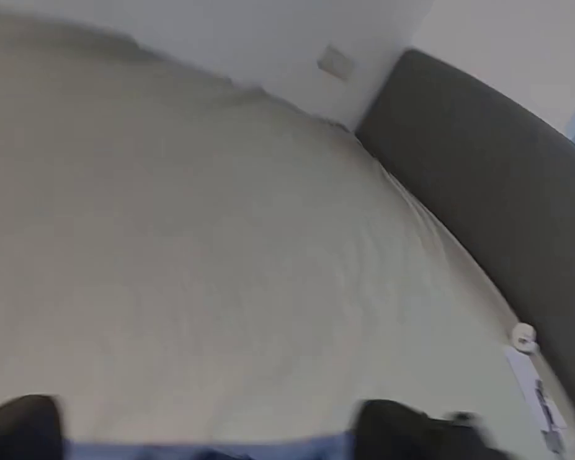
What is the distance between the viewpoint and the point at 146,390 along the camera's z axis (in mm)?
244

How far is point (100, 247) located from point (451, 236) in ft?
3.66

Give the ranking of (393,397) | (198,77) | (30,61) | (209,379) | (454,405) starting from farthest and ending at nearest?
1. (198,77)
2. (30,61)
3. (454,405)
4. (393,397)
5. (209,379)

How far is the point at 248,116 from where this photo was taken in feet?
3.27

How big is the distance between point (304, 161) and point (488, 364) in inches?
25.08

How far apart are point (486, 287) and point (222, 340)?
90.8 cm

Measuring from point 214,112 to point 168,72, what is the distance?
0.28m

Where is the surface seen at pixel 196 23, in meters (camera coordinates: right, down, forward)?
(-0.293, -0.749, 1.108)

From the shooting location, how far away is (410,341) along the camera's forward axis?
0.51 metres

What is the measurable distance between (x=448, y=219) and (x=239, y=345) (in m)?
1.05

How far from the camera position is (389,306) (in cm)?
55.8

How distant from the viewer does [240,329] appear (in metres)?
0.35

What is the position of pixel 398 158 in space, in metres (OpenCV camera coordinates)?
(0.460, -0.289, 1.403)

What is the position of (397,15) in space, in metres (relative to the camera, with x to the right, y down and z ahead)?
(0.530, -0.934, 1.360)

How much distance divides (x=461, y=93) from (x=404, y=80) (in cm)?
31.0

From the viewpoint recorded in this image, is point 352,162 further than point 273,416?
Yes

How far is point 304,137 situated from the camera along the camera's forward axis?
43.82 inches

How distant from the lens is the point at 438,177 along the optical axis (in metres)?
1.23

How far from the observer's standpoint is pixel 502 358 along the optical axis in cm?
65.9

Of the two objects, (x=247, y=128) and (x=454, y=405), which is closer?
(x=454, y=405)

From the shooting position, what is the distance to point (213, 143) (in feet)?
2.30

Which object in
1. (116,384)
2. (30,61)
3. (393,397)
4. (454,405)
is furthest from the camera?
(30,61)

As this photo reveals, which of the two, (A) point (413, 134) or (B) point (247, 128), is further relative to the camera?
(A) point (413, 134)
